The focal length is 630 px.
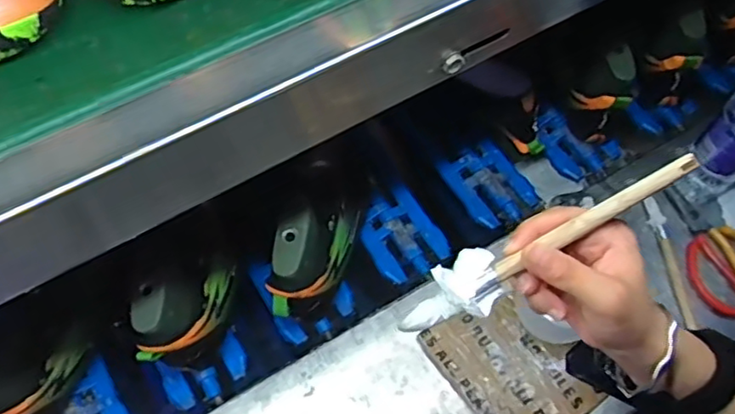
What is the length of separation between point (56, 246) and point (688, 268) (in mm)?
751

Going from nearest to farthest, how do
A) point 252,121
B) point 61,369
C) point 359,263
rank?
point 61,369, point 252,121, point 359,263

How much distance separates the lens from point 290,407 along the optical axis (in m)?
0.664

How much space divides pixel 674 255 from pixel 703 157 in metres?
0.125

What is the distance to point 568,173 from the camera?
2.871ft

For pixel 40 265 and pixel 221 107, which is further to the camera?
pixel 40 265

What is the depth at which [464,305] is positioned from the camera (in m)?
0.360

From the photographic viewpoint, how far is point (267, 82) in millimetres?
391

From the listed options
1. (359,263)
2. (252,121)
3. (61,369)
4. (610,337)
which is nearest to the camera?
(610,337)

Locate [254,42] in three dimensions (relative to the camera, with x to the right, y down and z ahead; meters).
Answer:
(-0.071, -0.103, 0.398)

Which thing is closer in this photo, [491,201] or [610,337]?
[610,337]

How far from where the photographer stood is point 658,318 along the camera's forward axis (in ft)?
1.219

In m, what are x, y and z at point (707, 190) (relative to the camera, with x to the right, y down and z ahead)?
(0.440, -0.021, 0.806)

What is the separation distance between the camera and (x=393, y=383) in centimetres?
67.6

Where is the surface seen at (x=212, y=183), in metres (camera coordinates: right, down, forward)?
(-0.192, -0.029, 0.782)

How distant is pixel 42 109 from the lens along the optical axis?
0.373m

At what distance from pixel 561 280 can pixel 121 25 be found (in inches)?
12.33

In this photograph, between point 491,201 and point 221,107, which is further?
point 491,201

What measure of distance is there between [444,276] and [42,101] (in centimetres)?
25.9

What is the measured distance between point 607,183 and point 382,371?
39.4 cm

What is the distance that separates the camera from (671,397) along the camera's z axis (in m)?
0.393

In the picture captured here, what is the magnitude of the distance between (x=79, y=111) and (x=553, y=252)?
0.944 feet

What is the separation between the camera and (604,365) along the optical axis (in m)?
0.435
